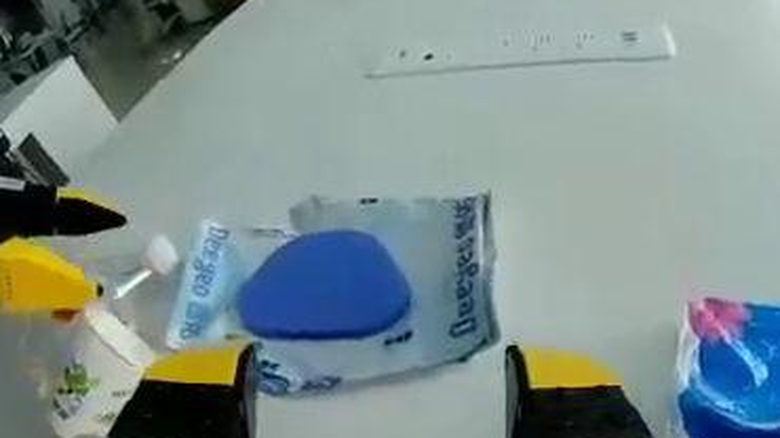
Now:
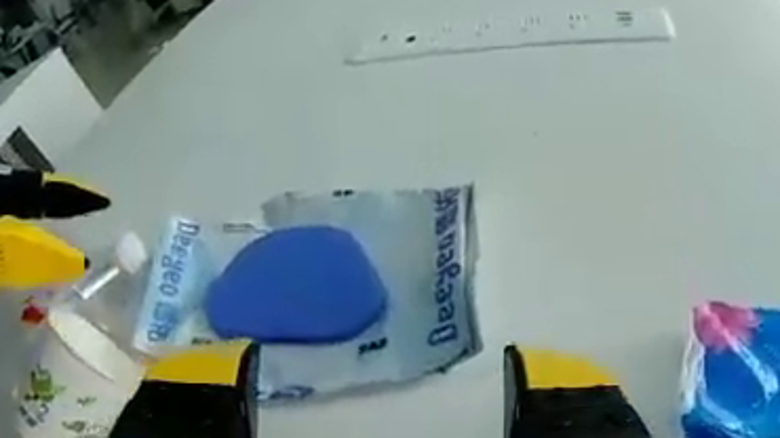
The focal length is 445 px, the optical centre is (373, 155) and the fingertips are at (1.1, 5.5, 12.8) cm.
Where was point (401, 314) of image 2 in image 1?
[424, 310]
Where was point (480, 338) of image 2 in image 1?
[498, 329]
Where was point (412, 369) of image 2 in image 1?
[435, 358]
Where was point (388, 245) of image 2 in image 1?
[411, 247]
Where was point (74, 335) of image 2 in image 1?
[110, 332]
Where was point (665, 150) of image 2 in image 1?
[666, 161]
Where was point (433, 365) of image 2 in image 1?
[454, 355]
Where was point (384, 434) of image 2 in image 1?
[409, 419]
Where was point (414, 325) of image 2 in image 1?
[436, 319]
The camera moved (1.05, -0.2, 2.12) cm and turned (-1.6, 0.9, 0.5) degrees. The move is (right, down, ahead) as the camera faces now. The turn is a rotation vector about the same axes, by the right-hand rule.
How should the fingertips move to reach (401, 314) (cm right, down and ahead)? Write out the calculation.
In image 1: (424, 310)
Lens distortion: small
Corrected for the turn = (424, 310) rotated by (1.6, -0.9, -0.5) degrees = (418, 296)
Shift in y = 296 - 314 = -18 px
Pixels from centre = 296 - 155 = 141 px
Depth = (focal length · move down - pixels from centre · move ahead) / shift = (445 · (-0.2) - 141 · 2.12) / (-18) = (-89 - 298.92) / (-18) = -387.92 / (-18) = 21.6 cm
Right of the camera ≈ 1.4 cm
Down from the camera ≈ 8.1 cm
Offset = (right, down, depth) - fingertips = (1.4, 8.1, 21.6) - (1.1, 5.5, 12.8) = (0.3, 2.6, 8.8) cm
Between the fingers? no
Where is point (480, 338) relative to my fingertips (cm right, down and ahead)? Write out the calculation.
In image 1: (498, 329)
Lens distortion: noticeable, but triangulation still works here
Corrected for the turn = (498, 329) rotated by (1.6, -0.9, -0.5) degrees = (491, 313)
Shift in y = 313 - 338 = -25 px
Pixels from centre = 313 - 155 = 158 px
Depth = (focal length · move down - pixels from centre · move ahead) / shift = (445 · (-0.2) - 158 · 2.12) / (-25) = (-89 - 334.96) / (-25) = -423.96 / (-25) = 17.0 cm
Right of the camera ≈ 4.4 cm
Down from the camera ≈ 7.6 cm
Offset = (right, down, depth) - fingertips = (4.4, 7.6, 17.0) - (1.1, 5.5, 12.8) = (3.3, 2.1, 4.2) cm
Between the fingers? no
